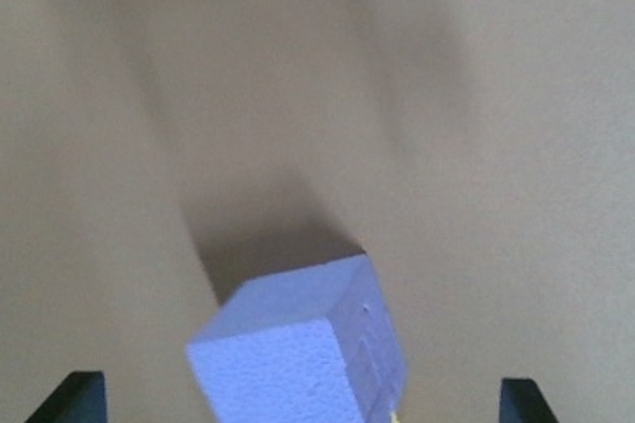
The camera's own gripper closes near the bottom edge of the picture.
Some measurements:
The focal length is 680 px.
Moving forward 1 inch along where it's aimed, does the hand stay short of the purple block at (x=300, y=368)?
Yes.
